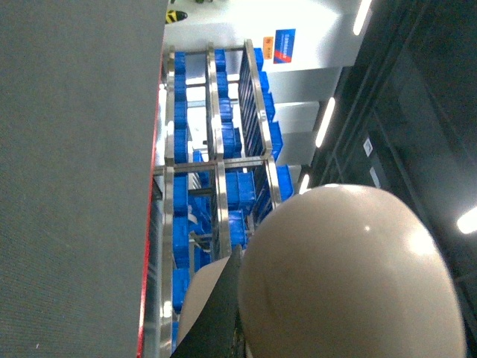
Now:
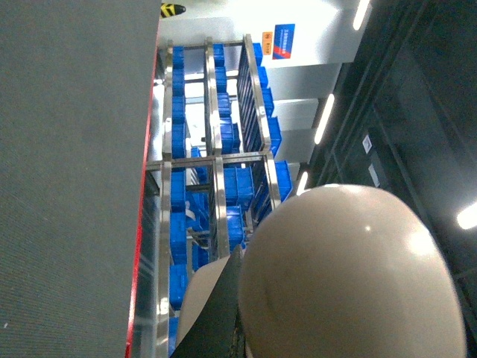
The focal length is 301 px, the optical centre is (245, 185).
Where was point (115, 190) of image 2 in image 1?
[125, 209]
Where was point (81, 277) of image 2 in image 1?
[97, 294]
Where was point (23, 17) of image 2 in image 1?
[48, 64]
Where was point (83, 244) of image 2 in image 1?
[99, 264]
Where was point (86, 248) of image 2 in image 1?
[101, 267]
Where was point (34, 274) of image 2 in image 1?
[59, 296]
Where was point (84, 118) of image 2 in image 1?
[98, 145]
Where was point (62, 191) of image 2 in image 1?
[80, 217]
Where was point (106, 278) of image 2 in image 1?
[119, 293]
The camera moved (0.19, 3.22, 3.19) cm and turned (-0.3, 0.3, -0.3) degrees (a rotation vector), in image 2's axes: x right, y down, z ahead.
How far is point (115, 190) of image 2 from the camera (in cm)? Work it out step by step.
Same point in image 1: (125, 209)
Lens distortion: small
Corrected for the turn = (125, 209) rotated by (0.3, -0.3, 0.3) degrees = (123, 207)
Disparity in y = 207 - 190 = 17 px
Pixels from centre = 207 - 185 = 22 px
Depth = (focal length * move down - pixels from centre * move ahead) / disparity = (301 * 3.22 - 22 * 3.19) / 17 = (969.22 - 70.18) / 17 = 899.04 / 17 = 52.9 cm
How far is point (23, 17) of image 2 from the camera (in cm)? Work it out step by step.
Same point in image 1: (48, 64)
Lens distortion: small
Corrected for the turn = (48, 64) rotated by (0.3, -0.3, 0.3) degrees = (46, 61)
Disparity in y = 61 - 17 = 44 px
Pixels from centre = 61 - 185 = -124 px
Depth = (focal length * move down - pixels from centre * move ahead) / disparity = (301 * 3.22 - (-124) * 3.19) / 44 = (969.22 - (-395.56)) / 44 = 1364.78 / 44 = 31.0 cm
